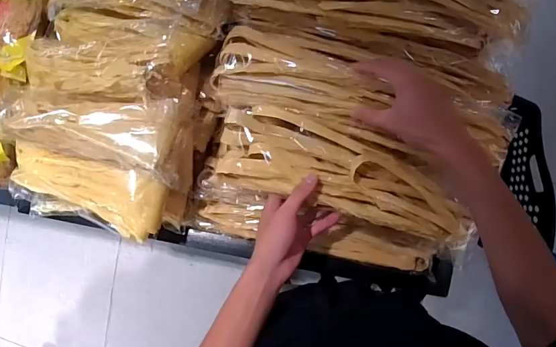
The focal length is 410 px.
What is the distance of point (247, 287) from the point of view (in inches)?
18.72

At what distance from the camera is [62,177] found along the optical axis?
57.8cm

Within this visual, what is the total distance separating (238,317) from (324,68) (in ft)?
1.060

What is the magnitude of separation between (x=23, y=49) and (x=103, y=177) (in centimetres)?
30.7

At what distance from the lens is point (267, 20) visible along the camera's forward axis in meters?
0.577

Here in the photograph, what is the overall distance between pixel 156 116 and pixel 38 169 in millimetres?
239

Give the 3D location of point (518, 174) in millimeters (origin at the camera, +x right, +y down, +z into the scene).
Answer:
(737, -33, 1121)

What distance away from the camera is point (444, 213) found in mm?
528

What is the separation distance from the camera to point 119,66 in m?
0.529

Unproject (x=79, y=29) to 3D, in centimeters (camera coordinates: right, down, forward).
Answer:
(-32.5, -26.2, 61.7)

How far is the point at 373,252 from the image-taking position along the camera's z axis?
634 millimetres

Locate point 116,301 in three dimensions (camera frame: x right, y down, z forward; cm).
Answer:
(-64.6, 49.4, 150.3)

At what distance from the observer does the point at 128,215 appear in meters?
0.559

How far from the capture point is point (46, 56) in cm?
58.9

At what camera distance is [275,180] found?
540 millimetres

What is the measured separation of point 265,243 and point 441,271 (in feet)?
1.077
